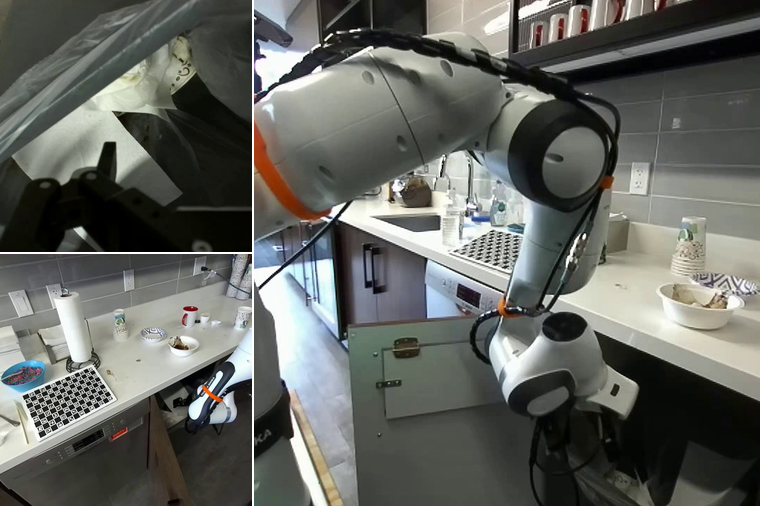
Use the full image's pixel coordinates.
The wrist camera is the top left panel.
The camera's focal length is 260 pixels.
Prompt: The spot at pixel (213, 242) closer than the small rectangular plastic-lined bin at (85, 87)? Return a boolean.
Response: True

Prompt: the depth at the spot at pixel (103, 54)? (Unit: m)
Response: 0.154 m

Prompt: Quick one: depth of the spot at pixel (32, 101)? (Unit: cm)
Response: 18.1 cm

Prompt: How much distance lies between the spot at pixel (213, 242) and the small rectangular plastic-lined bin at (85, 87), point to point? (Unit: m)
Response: 0.119 m

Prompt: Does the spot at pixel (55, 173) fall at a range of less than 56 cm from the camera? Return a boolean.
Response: True

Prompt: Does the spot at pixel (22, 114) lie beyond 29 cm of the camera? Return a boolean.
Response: False

